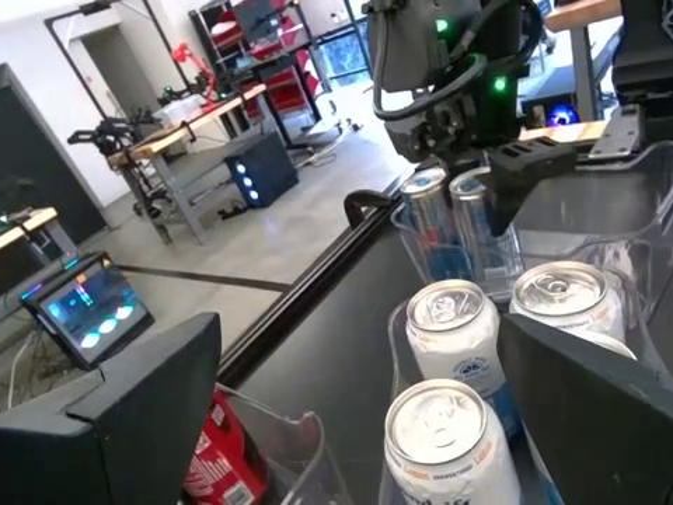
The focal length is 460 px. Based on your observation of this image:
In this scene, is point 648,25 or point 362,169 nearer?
point 648,25

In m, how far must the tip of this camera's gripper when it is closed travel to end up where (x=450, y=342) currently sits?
0.210

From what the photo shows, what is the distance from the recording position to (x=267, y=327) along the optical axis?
59.7 centimetres

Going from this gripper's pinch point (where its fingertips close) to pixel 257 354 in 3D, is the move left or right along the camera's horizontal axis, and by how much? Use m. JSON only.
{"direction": "left", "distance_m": 0.108}

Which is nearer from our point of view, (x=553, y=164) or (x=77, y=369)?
(x=553, y=164)

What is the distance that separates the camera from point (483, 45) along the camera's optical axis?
0.350m

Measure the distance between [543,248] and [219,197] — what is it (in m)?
3.823

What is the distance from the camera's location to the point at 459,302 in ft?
1.058

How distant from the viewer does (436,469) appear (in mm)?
225

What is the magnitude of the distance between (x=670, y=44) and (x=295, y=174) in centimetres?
353.8

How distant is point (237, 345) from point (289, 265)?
213.0cm

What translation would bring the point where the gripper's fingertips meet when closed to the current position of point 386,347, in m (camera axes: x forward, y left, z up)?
(0.395, -0.049, -0.085)

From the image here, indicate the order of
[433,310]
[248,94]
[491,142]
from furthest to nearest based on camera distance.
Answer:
[248,94] > [491,142] > [433,310]

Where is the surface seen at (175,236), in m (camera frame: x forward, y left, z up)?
(4.030, 1.446, 0.145)

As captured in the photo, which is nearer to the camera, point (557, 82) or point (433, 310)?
point (433, 310)

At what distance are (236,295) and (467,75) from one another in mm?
2419

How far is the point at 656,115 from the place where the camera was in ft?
1.938

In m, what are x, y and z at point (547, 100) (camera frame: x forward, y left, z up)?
(2.101, -0.959, 0.693)

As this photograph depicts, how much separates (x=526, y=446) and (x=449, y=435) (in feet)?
0.491

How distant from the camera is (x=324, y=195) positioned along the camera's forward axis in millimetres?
3490

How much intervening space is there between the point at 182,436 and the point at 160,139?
337.1 cm

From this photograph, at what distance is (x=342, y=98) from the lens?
16.574 ft

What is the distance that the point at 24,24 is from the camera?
4.233 m

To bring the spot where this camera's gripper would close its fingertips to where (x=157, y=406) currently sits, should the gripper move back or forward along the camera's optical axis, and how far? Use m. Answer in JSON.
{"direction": "back", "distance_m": 0.036}

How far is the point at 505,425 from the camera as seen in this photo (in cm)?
34.2

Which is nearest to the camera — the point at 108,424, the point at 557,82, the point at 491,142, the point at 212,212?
the point at 108,424

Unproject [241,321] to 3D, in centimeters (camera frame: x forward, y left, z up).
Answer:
(235.7, 49.7, -36.3)
